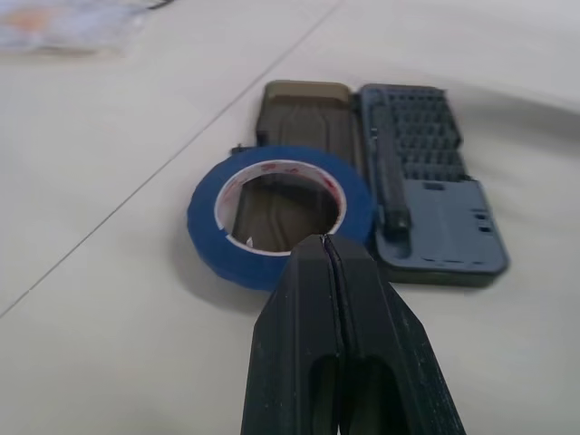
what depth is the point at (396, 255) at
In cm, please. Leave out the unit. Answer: 21.2
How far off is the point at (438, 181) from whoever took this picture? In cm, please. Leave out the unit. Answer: 25.0
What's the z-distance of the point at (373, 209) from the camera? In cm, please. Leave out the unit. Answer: 23.2
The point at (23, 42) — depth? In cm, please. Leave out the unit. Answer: 40.6
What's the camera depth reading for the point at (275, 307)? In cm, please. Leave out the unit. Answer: 6.8
